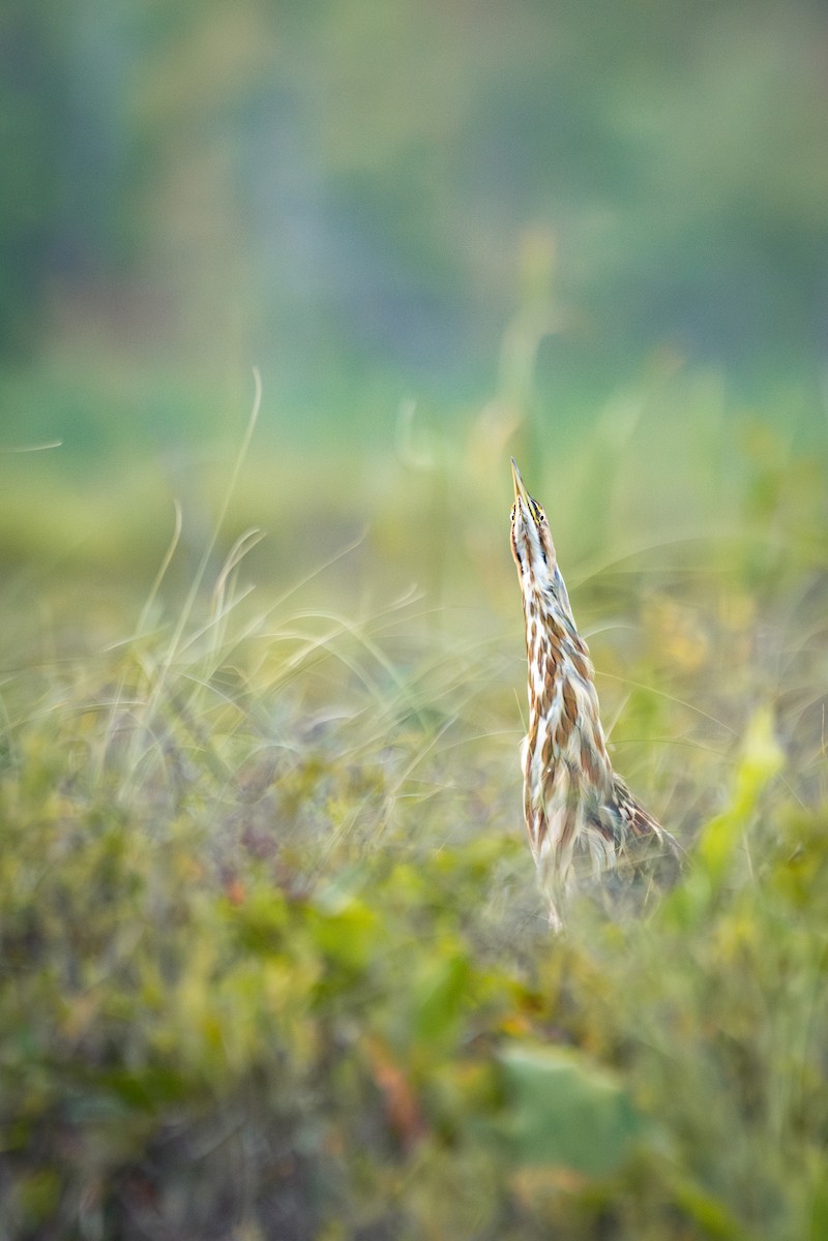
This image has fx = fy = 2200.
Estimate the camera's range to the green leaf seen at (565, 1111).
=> 1685 mm
